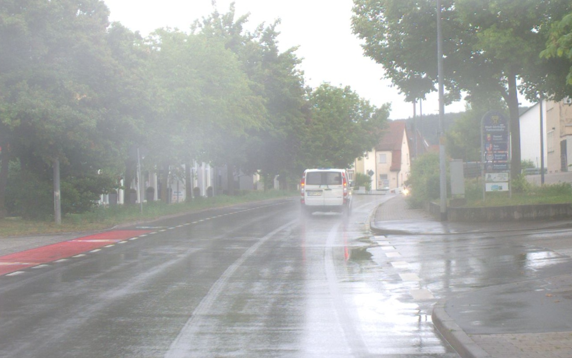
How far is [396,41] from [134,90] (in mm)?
7759

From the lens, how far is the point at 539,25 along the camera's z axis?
138ft

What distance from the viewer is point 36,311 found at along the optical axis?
41.5 meters

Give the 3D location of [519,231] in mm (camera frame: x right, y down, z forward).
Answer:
(5337, 1201, 34768)

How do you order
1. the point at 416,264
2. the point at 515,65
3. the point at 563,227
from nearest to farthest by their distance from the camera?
the point at 416,264, the point at 563,227, the point at 515,65

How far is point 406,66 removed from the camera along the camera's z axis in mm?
43875

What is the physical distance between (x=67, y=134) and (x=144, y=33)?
24.2 feet

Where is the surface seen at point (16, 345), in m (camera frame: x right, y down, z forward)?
(-7.34, 4.50, 41.11)

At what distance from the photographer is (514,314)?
15.5m

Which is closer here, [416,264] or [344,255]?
[416,264]

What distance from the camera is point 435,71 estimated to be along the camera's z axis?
147ft

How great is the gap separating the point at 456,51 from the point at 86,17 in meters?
11.2

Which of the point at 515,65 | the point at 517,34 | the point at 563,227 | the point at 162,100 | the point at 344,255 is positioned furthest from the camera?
the point at 344,255

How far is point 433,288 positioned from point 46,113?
22264mm

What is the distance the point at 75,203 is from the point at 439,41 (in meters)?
14.1

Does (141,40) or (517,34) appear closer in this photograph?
(517,34)

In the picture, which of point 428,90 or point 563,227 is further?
point 428,90

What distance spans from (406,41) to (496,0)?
16.8 feet

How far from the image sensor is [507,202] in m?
39.6

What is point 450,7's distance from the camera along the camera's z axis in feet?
140

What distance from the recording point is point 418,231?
3819cm

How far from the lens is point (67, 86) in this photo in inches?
1646

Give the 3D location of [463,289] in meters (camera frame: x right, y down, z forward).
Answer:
(2.35, 1.44, 20.05)
